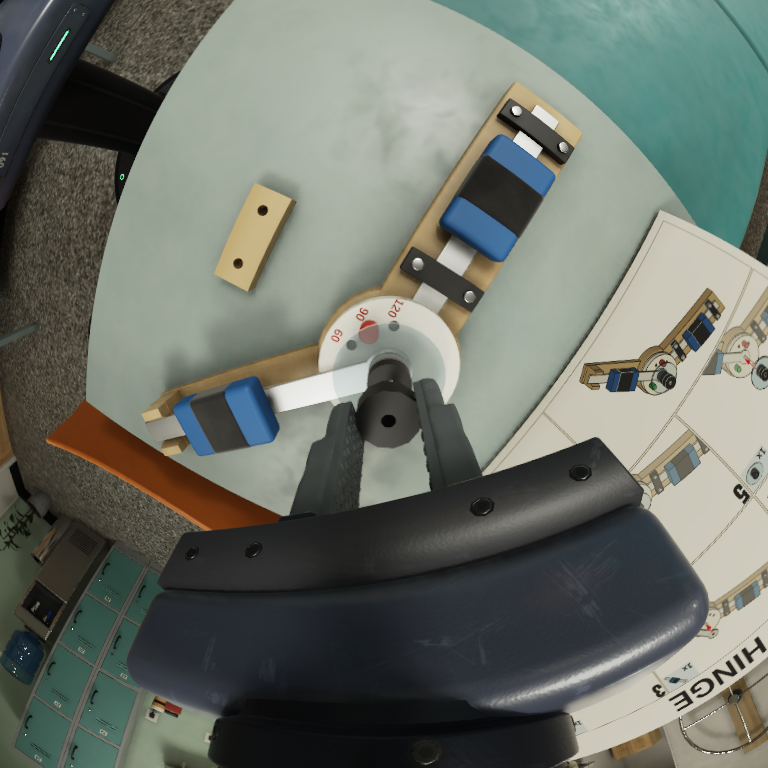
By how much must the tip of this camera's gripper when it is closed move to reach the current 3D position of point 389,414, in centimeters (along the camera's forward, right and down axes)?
(-1.1, 0.0, 0.2)

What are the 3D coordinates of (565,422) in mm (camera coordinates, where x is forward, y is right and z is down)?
(232, 144, 31)

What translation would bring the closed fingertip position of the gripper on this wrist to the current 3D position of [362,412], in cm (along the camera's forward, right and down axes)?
(-1.2, -1.1, 0.1)

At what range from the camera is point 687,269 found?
163 mm

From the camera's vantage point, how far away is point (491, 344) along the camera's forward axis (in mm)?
238

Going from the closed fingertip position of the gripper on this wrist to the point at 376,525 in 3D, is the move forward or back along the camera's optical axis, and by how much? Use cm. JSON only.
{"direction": "back", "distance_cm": 9.4}

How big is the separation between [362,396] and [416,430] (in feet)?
0.095

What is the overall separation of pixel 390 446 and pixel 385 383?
30 millimetres

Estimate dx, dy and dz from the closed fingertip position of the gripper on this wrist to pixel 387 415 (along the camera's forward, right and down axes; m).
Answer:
(0.001, 0.000, 0.003)

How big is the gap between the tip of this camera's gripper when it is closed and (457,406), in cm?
11.9

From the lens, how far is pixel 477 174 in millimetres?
151

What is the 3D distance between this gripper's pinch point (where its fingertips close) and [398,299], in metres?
0.072

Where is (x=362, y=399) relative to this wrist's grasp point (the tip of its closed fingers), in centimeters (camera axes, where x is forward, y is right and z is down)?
(-1.0, -1.2, -0.5)

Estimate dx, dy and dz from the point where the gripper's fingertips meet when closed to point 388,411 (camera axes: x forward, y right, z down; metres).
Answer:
(-0.012, 0.000, 0.000)

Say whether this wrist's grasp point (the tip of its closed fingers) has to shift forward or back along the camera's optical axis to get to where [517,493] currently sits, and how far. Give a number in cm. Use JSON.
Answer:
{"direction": "back", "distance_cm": 9.9}

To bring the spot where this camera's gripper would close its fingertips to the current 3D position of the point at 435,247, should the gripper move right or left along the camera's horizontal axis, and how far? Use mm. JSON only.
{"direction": "right", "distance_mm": 30}

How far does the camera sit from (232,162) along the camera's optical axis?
18.0 cm

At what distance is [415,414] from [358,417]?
25 millimetres

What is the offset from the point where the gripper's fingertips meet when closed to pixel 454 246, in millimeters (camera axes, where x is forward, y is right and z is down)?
(32, 41, -97)

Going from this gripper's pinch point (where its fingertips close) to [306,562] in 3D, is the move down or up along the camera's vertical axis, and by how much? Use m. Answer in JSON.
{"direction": "down", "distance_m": 0.023}
